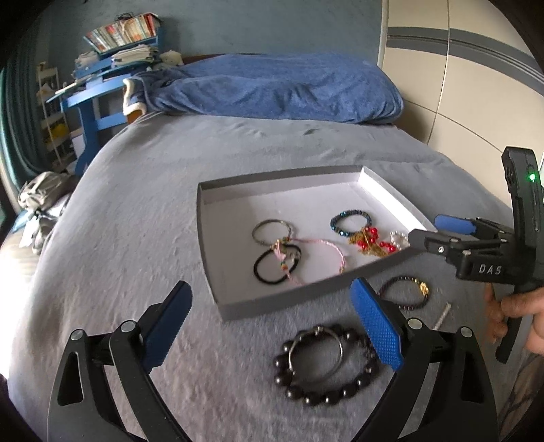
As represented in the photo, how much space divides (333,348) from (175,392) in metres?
0.138

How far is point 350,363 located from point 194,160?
1.437ft

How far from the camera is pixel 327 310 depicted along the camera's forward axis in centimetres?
18.2

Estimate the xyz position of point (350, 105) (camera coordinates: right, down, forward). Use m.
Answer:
(0.370, -0.559, 0.821)

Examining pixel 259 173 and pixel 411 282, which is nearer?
pixel 411 282

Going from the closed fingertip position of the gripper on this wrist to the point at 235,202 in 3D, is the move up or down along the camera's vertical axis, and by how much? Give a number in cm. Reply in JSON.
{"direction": "up", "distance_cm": 6.8}

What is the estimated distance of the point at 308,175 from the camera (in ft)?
1.066

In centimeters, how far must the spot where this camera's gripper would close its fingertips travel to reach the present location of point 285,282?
7.8

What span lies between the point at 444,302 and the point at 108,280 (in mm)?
396

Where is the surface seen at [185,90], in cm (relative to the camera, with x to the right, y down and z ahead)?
(-37.7, -58.5, 72.3)

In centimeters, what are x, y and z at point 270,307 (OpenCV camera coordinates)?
(-0.1, 7.1, 16.9)

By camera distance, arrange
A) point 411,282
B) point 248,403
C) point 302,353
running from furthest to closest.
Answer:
point 411,282 > point 302,353 > point 248,403

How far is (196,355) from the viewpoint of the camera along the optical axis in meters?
0.141

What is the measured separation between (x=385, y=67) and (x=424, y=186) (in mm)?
1832

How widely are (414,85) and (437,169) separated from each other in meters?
1.266

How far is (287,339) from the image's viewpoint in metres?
0.160

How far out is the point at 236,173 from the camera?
1.229 ft

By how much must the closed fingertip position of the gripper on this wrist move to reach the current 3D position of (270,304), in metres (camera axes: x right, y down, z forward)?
(-0.001, 0.030, 0.033)

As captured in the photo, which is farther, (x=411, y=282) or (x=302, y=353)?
(x=411, y=282)

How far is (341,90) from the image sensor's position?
821 mm

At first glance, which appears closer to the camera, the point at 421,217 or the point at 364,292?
the point at 364,292

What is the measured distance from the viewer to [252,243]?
0.795 ft

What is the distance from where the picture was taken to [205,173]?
37.3cm

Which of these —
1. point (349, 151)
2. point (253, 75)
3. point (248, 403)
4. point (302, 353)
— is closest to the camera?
point (248, 403)

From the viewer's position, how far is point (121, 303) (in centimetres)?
16.4

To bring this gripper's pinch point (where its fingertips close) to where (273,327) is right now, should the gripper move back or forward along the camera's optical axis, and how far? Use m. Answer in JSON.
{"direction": "forward", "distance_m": 0.037}

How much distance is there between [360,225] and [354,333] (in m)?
0.162
